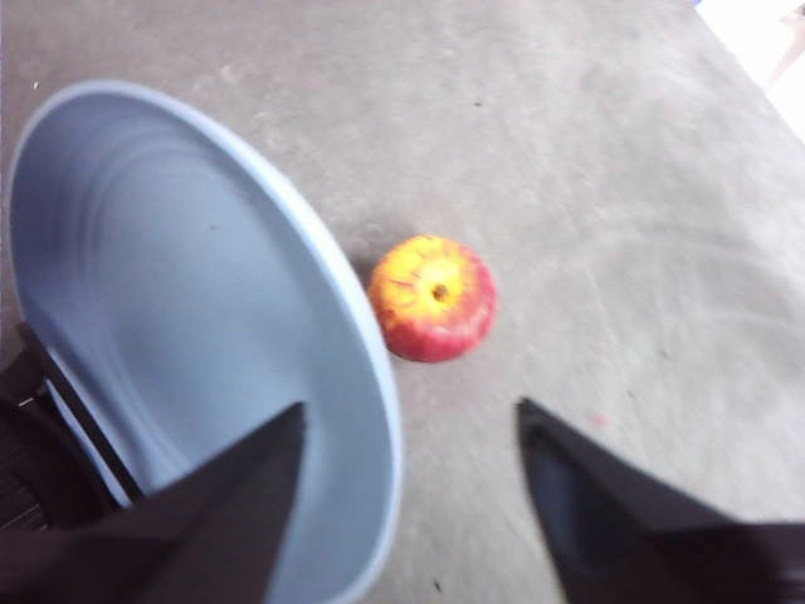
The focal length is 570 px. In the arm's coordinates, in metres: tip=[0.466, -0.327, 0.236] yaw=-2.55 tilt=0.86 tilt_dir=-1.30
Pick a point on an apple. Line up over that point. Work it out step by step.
Apple: pixel (432, 290)
Going straight down, the gripper lands at: (312, 500)
Error right in the picture ≈ 0.068 m
Error up in the picture ≈ 0.122 m
Picture right, in the arm's axes = (cos(yaw), sin(yaw)) = (cos(-2.55), sin(-2.55)) = (-0.830, -0.558)
Picture up, in the arm's axes = (-sin(yaw), cos(yaw)) = (0.558, -0.830)
Move = error right × picture right + error up × picture up = 0.068 × (-0.830, -0.558) + 0.122 × (0.558, -0.830) = (0.012, -0.139) m
Target = tip + move = (0.466, -0.327) + (0.012, -0.139) = (0.478, -0.466) m
Length of the move = √(0.012² + (-0.139)²) = 0.140 m
Lined up to begin with (within 0.02 m)? 0.140 ≥ 0.02, so no
